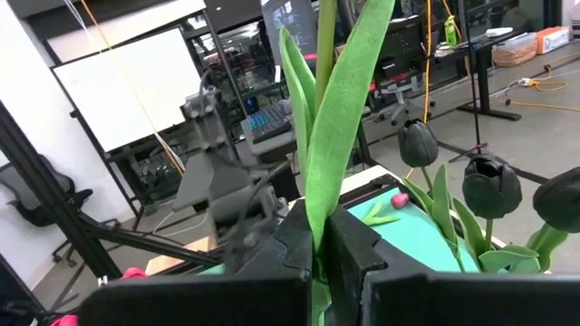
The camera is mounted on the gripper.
Q1. Gust hitting the leaf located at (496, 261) on its outward-facing side: would it move right or left in the photo?
[A] right [B] left
A1. [B] left

Q2. Suppose a robot must pull the leaf, not push it, so it lines up with the image centre. Which side of the leaf should the gripper hold, right or left?
[A] right [B] left
A2. [B] left

